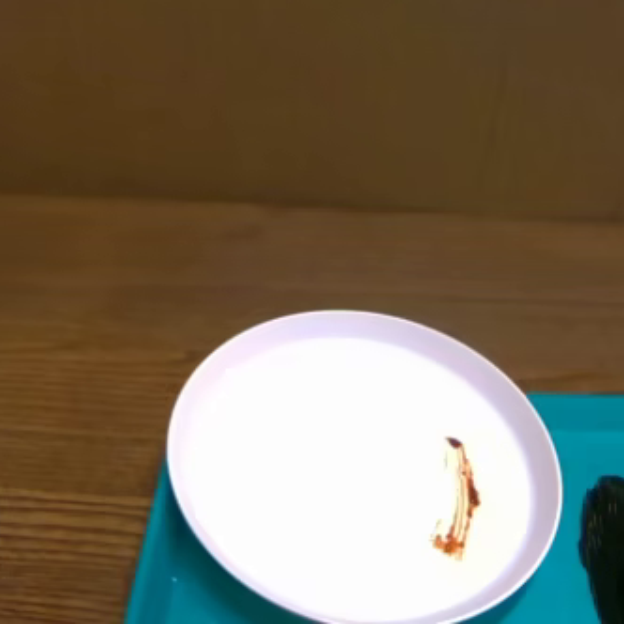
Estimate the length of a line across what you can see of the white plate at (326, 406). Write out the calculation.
Actual span ≈ 18.1 cm
Edge pixels: (170, 468), (557, 468)
Span in the image = 557 - 170 = 387 px
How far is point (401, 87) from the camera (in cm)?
55.3
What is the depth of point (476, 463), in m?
0.305
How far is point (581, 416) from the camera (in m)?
0.348
